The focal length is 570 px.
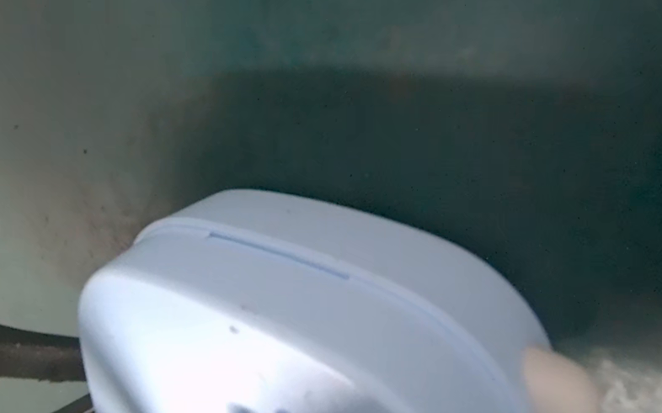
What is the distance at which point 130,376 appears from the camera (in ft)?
0.355

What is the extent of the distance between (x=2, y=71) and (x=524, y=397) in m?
0.165

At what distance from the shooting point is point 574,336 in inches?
4.09

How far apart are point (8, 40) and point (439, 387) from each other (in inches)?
6.01

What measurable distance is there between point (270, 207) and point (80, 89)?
0.249ft

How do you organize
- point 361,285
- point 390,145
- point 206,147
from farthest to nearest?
point 206,147
point 390,145
point 361,285

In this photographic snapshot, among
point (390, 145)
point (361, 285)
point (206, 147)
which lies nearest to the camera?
point (361, 285)

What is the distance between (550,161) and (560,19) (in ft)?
0.064

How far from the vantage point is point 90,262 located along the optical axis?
176 millimetres

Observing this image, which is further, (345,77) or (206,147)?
(206,147)

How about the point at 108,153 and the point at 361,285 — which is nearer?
the point at 361,285

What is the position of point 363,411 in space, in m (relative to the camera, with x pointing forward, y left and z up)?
(0.079, -0.004, -0.026)

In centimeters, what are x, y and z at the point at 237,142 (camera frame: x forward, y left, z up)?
(12.6, 2.2, 1.3)

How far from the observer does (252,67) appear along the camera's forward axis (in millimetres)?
117

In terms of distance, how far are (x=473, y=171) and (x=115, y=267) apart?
6.6 cm

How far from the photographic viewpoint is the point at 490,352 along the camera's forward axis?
8.5cm

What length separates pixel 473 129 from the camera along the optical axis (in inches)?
3.93

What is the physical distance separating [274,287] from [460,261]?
3.1 cm

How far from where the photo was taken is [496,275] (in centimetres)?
9.9

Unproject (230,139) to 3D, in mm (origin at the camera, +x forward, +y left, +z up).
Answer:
(127, 23, 14)

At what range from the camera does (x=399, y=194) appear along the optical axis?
111mm

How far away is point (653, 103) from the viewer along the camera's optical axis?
87 millimetres
